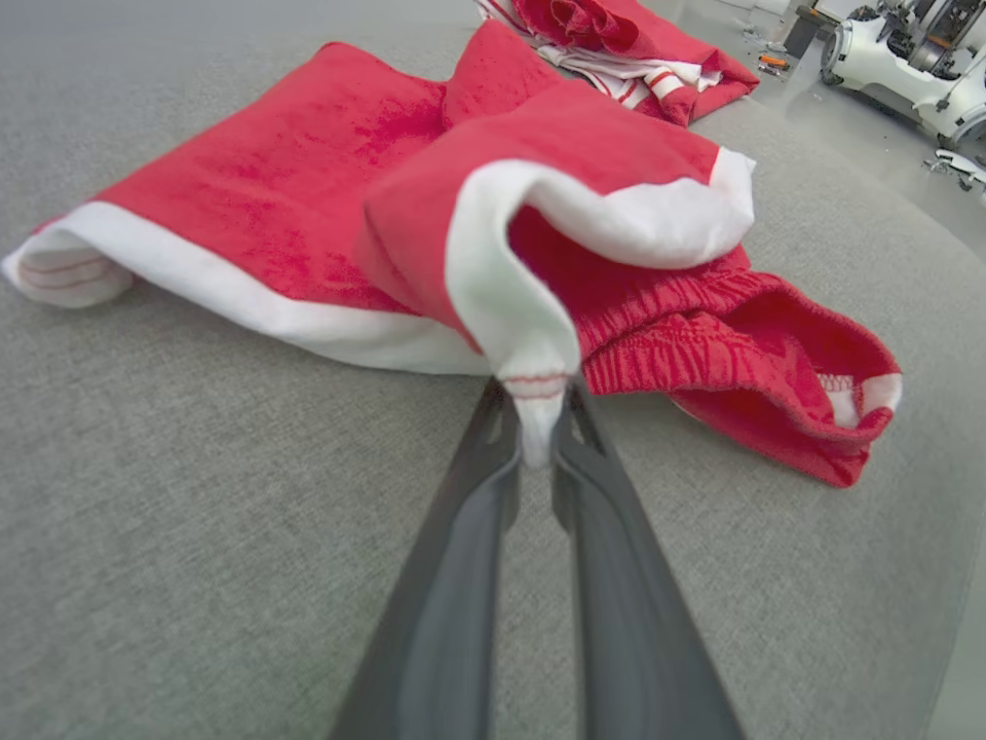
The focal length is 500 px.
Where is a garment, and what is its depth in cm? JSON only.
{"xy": [337, 237], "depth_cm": 15.1}
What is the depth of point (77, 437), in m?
0.112
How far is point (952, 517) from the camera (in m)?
0.209
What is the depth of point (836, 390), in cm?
19.0
